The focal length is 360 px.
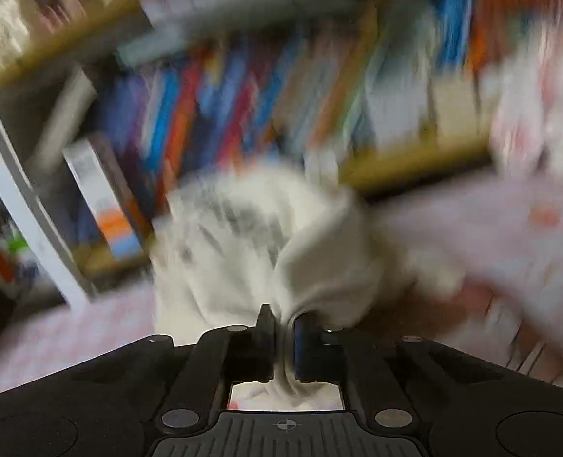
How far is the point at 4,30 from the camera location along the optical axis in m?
0.287

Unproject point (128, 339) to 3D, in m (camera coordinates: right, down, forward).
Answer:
(-0.165, 0.119, 0.355)

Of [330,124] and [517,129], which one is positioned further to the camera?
[330,124]

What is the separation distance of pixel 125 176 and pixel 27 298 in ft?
1.002

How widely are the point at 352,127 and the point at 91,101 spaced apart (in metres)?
0.334

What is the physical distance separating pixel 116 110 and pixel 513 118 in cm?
48.7

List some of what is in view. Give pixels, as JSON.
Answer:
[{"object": "crumpled cream garment", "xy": [268, 249]}]

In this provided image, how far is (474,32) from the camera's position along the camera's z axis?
394 mm

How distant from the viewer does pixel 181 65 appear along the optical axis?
404mm

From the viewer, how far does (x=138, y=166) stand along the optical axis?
0.452m

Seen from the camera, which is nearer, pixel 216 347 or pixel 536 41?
pixel 216 347

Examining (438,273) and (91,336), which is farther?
(91,336)

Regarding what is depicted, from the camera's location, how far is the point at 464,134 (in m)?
0.419

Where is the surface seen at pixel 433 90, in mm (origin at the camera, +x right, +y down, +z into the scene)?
(191, -174, 409)

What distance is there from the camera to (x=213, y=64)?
0.407 m

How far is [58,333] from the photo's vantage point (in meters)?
0.404

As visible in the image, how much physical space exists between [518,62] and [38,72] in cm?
60.9

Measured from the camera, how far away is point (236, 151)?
1.499 feet
